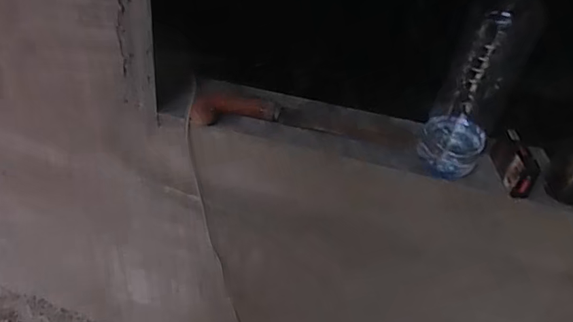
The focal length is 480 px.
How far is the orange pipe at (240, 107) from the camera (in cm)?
80.1
